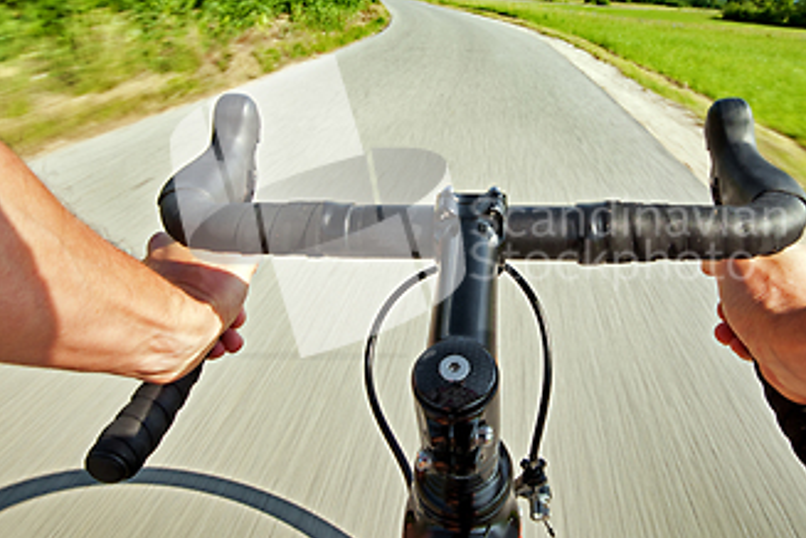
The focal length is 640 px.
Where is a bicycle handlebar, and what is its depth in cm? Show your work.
Pixel: (531, 235)
Edge pixels: (168, 228), (789, 243)
Apparent size = sqrt((789 - 168)**2 + (243 - 228)**2) = 621 px
Real size ~ 40.0 cm
Depth = focal length * real size / apparent size = 640 * 40.0 / 621 = 41.2 cm
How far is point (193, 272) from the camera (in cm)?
46.6
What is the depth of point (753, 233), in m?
0.41
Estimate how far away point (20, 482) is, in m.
0.61
